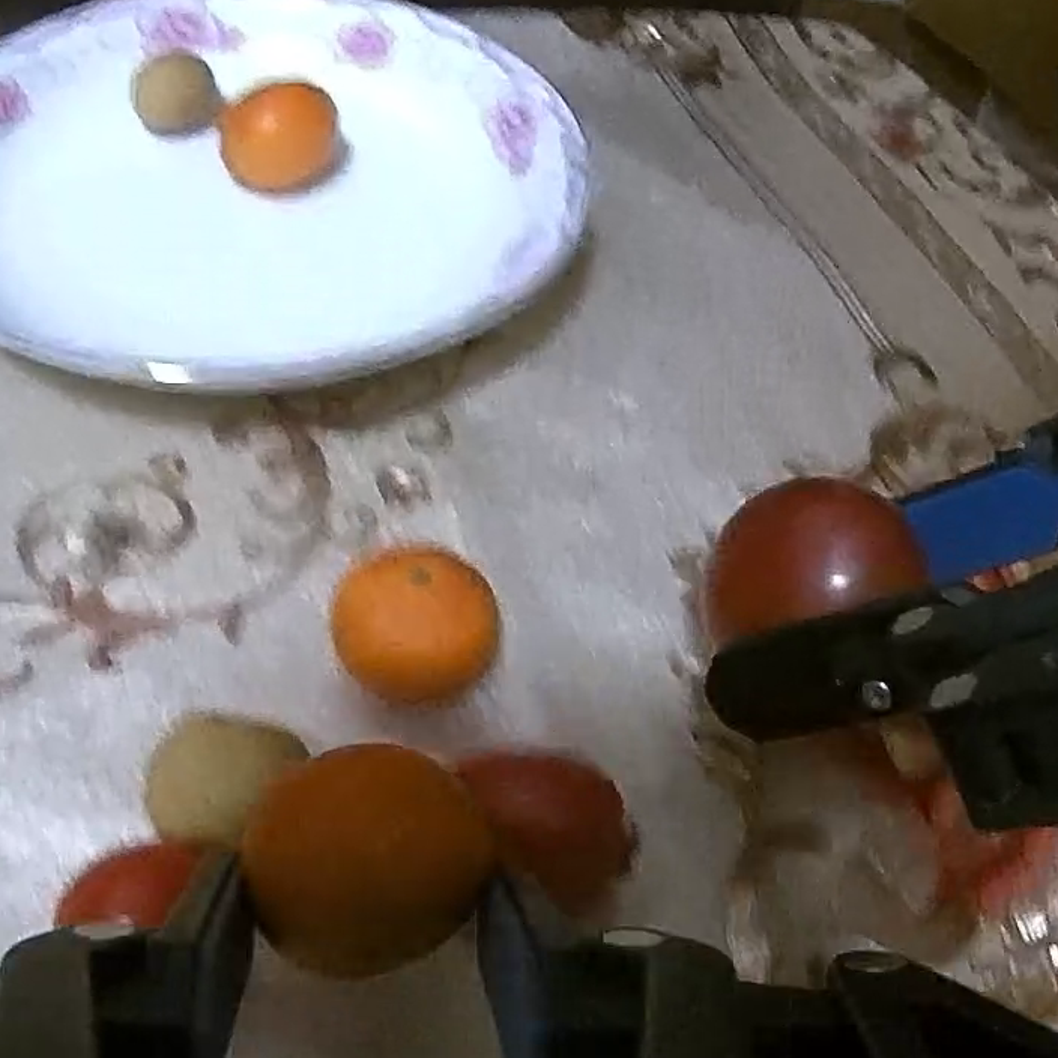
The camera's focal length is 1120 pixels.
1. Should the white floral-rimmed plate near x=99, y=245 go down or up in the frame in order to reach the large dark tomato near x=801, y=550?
Down
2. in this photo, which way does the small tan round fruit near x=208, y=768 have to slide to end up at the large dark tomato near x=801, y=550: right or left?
Right
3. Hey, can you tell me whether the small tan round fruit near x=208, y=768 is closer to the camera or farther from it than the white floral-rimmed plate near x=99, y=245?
Closer
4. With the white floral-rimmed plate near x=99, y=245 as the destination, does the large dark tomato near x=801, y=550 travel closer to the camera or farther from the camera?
Farther
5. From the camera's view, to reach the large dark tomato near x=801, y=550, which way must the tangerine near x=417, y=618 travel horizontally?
Right
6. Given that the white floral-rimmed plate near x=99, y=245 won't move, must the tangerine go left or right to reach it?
Left
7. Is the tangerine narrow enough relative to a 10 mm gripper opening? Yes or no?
No
